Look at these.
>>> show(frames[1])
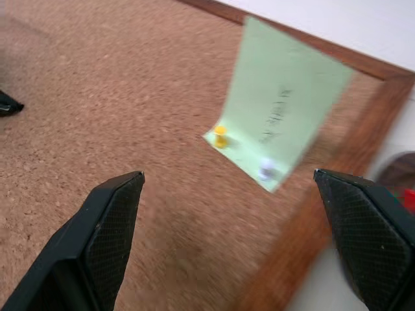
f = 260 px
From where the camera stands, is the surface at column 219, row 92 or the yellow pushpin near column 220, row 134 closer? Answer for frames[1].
yellow pushpin near column 220, row 134
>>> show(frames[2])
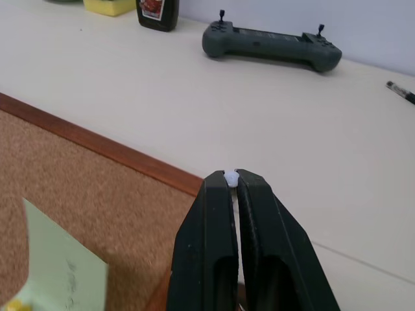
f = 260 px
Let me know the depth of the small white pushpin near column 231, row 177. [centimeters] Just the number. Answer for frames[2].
9.2
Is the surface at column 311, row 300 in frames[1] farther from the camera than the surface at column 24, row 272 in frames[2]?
no
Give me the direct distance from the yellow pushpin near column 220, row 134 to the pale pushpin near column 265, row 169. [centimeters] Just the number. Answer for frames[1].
3.1
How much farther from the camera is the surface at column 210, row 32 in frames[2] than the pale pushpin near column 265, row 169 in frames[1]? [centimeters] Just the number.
24.0
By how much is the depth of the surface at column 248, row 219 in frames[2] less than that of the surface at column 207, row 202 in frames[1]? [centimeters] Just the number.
6.0
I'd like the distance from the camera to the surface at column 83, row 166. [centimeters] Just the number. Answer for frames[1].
14.5
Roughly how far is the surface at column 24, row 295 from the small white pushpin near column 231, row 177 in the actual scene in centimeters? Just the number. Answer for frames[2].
13.6
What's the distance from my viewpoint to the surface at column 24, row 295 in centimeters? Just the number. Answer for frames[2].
13.8
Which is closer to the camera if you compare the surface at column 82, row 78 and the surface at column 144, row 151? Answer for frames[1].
surface at column 144, row 151
